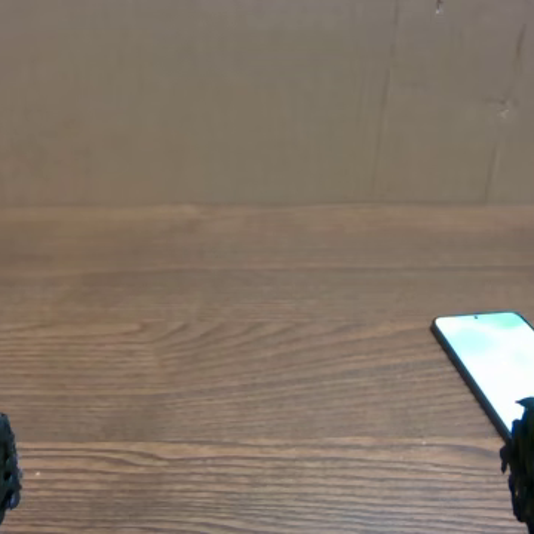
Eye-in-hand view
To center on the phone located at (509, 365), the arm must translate right.
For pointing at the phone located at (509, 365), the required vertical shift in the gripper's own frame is down.
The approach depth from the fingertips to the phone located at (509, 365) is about 0.21 m.
